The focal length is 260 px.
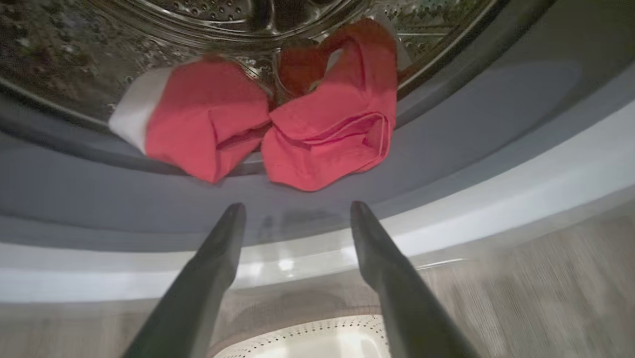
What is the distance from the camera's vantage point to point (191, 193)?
19.7cm

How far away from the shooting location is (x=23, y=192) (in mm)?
146

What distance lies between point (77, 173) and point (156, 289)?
5.12 inches

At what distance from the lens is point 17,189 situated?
144mm

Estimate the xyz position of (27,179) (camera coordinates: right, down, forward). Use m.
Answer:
(-0.181, -0.001, 0.151)

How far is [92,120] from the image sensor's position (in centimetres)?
19.1

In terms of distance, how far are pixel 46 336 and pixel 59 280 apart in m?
0.41

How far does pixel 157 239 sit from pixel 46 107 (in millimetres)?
121

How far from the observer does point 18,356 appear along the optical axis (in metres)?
0.40

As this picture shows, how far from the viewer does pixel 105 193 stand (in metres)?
0.17

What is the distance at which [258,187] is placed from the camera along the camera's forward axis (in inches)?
7.97

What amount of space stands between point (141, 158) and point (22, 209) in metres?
0.08

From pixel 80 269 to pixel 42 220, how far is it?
0.08 meters

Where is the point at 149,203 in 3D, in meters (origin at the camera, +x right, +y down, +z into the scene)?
(-0.122, 0.018, 0.185)

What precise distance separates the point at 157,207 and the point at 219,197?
4.4cm

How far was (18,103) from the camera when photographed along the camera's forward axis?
0.16 m

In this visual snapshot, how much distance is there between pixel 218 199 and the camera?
0.20 m

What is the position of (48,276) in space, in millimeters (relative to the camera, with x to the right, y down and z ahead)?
(-219, 79, 193)
